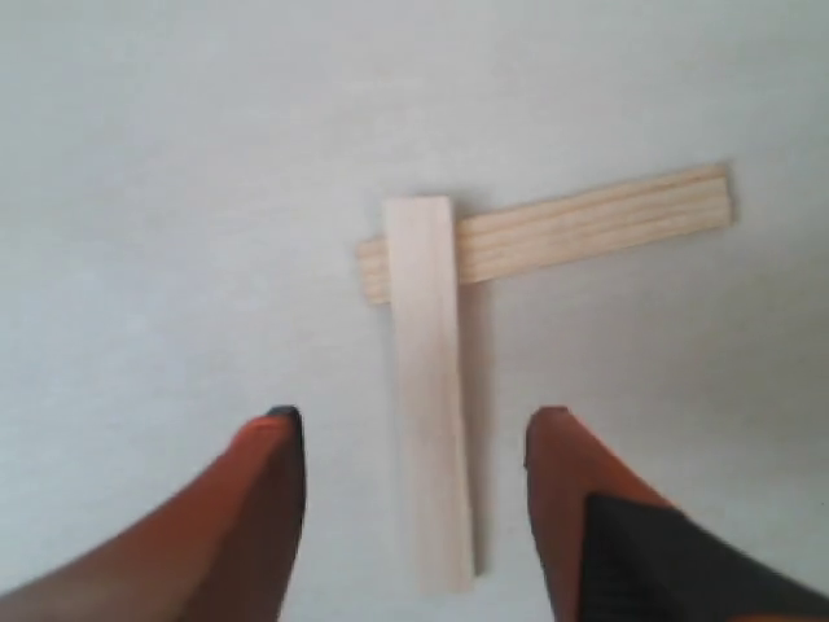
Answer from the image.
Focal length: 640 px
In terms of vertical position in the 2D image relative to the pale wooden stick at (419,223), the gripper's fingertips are further down.
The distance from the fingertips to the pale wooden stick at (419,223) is 9.4 cm.
